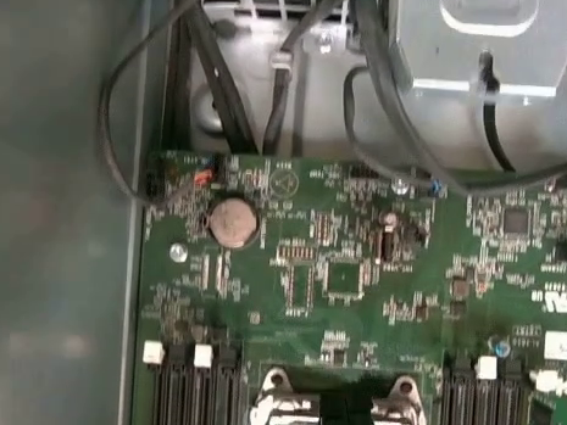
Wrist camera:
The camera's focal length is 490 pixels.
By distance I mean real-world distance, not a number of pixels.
Now find how far the point at (x=334, y=242) is from the point at (x=83, y=171). 0.102m.
Between the point at (x=333, y=129) and the point at (x=390, y=213), what's the distance? 0.052m.
Estimate the real-world distance between the point at (x=387, y=202) and the point at (x=361, y=70). 0.066m.
Give me the range from the camera to the point at (x=83, y=171). 0.167m.
Depth estimate for the point at (x=333, y=129), please. 0.225m.
